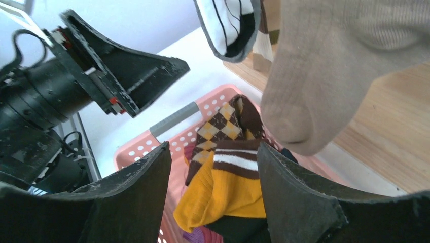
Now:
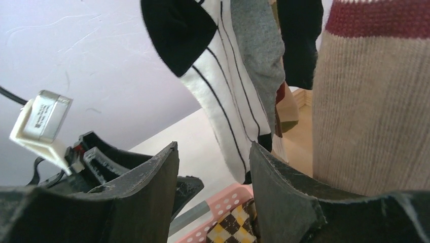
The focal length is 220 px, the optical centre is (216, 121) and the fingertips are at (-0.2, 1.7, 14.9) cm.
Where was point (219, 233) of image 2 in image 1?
[208, 129]
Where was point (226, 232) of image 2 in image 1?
[215, 128]
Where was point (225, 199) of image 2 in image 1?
[214, 100]
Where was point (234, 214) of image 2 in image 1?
[222, 111]
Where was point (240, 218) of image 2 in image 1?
[226, 114]
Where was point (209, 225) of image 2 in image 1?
[199, 125]
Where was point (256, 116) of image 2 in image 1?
out of view
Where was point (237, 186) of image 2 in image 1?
[224, 87]
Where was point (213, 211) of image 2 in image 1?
[202, 111]
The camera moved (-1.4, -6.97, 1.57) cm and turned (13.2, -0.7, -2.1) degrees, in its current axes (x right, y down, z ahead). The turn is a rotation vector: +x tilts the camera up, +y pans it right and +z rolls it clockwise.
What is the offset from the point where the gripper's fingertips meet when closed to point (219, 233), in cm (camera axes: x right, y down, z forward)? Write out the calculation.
Match in image 1: (208, 129)
Lens distortion: small
Without the rotation = (208, 129) rotated by (-13.2, 0.7, 2.1) degrees = (209, 181)
Parallax in y = 181 - 233 = -52 px
Pixels from centre = 181 - 121 = 60 px
Depth = (focal length × move down - pixels from centre × move ahead) / parallax = (220 × (-6.97) - 60 × 1.57) / (-52) = (-1533.4 - 94.2) / (-52) = -1627.6 / (-52) = 31.3 cm
Right of the camera = (x - centre x) × depth / focal length = (219 - 216) × 31.3 / 220 = 0.4 cm
Down from the camera = (y - centre y) × depth / focal length = (233 - 121) × 31.3 / 220 = 15.9 cm
From the fingertips = (right, down, depth) - fingertips = (0.4, 15.9, 31.3) - (-0.2, 1.7, 14.9) = (0.6, 14.2, 16.4) cm
Between the fingers? no
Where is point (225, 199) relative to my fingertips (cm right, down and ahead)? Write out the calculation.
Match in image 1: (214, 100)
Lens distortion: small
Without the rotation = (214, 100) rotated by (-13.2, 0.7, 2.1) degrees = (217, 151)
Parallax in y = 151 - 199 = -48 px
Pixels from centre = 151 - 121 = 30 px
Depth = (focal length × move down - pixels from centre × move ahead) / parallax = (220 × (-6.97) - 30 × 1.57) / (-48) = (-1533.4 - 47.1) / (-48) = -1580.5 / (-48) = 32.9 cm
Right of the camera = (x - centre x) × depth / focal length = (225 - 216) × 32.9 / 220 = 1.3 cm
Down from the camera = (y - centre y) × depth / focal length = (199 - 121) × 32.9 / 220 = 11.7 cm
From the fingertips = (right, down, depth) - fingertips = (1.3, 11.7, 32.9) - (-0.2, 1.7, 14.9) = (1.5, 10.0, 18.0) cm
Between the fingers? no
